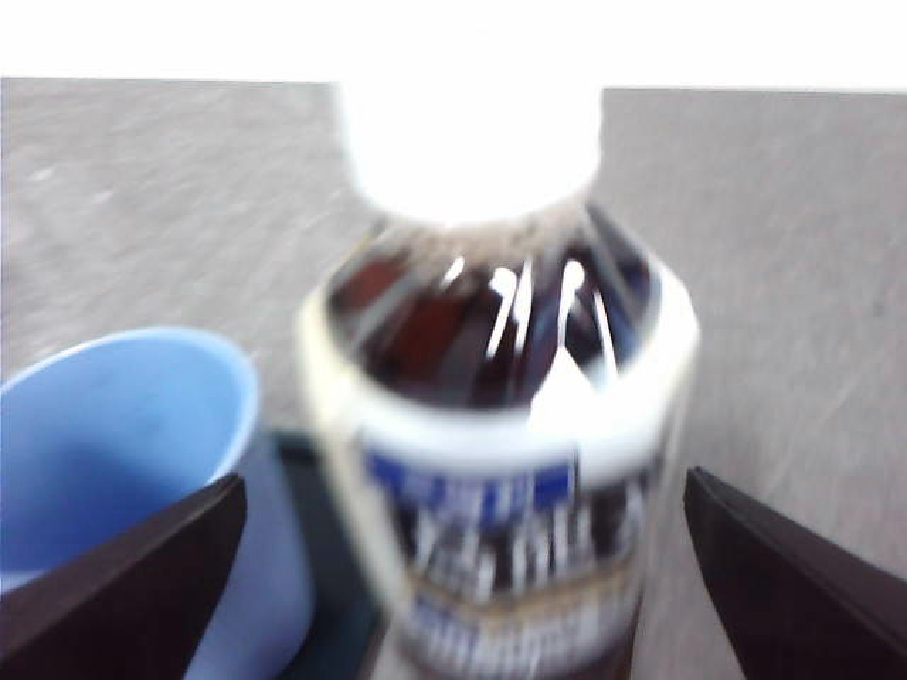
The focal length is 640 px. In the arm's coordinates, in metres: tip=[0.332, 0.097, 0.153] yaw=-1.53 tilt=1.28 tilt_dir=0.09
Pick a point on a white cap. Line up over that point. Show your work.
White cap: at (445, 152)
Going straight down, the gripper lands at: (469, 491)
Error right in the picture ≈ 0.004 m
Error up in the picture ≈ 0.029 m
Picture right, in the arm's axes = (cos(yaw), sin(yaw)) = (cos(-1.53), sin(-1.53)) = (0.041, -0.999)
Picture up, in the arm's axes = (-sin(yaw), cos(yaw)) = (0.999, 0.041)
Move = error right × picture right + error up × picture up = 0.004 × (0.041, -0.999) + 0.029 × (0.999, 0.041) = (0.029, -0.003) m
Target = tip + move = (0.332, 0.097) + (0.029, -0.003) = (0.361, 0.094) m
Distance to move = √(0.029² + (-0.003)²) = 0.029 m
Lined up to begin with (within 0.02 m)? 0.029 ≥ 0.02, so no
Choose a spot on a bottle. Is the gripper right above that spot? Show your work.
Bottle: at (496, 353)
Going straight down, the gripper lands at: (469, 491)
Error right in the picture ≈ 0.010 m
Error up in the picture ≈ -0.017 m (measured in the arm's xy plane; from this camera angle, the point appears above the landing spot)
Picture right, in the arm's axes = (cos(yaw), sin(yaw)) = (cos(-1.53), sin(-1.53)) = (0.041, -0.999)
Picture up, in the arm's axes = (-sin(yaw), cos(yaw)) = (0.999, 0.041)
Move = error right × picture right + error up × picture up = 0.010 × (0.041, -0.999) + (-0.017) × (0.999, 0.041) = (-0.017, -0.011) m
Target = tip + move = (0.332, 0.097) + (-0.017, -0.011) = (0.315, 0.086) m
Distance to move = √((-0.017)² + (-0.011)²) = 0.02025 m
Lined up (within 0.02 m)? 0.02025 ≥ 0.02, so no
